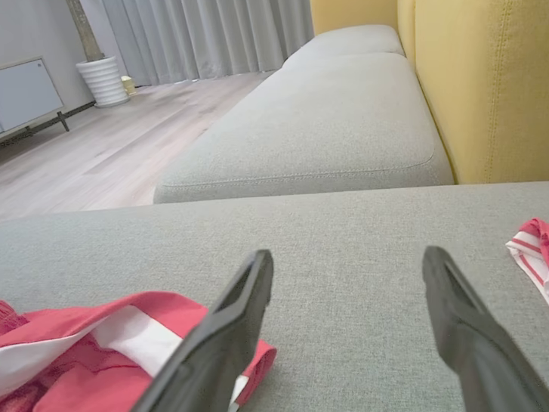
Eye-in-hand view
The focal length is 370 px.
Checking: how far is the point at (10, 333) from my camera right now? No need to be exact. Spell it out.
Twenty-eight centimetres
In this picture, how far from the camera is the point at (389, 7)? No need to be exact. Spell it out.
Two hundred forty-eight centimetres
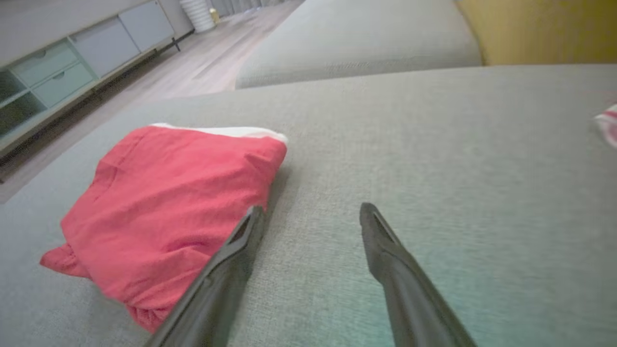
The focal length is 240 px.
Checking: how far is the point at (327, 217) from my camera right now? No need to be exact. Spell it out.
Eighteen centimetres
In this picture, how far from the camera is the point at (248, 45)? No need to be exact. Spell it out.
Two hundred one centimetres
